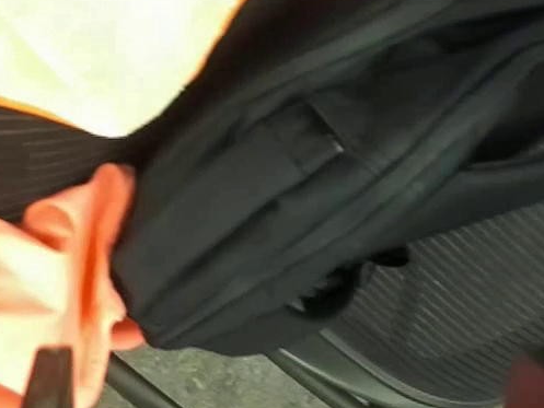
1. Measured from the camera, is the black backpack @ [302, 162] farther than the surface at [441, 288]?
No
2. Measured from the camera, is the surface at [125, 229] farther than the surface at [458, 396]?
No
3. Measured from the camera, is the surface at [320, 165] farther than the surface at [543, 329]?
No
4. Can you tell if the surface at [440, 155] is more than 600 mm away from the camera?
No
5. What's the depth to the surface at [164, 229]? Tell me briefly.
Somewhere near 396 mm.
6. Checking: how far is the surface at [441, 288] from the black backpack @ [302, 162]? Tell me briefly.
About 528 mm.
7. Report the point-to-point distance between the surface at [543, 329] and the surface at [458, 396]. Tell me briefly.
Around 113 mm.
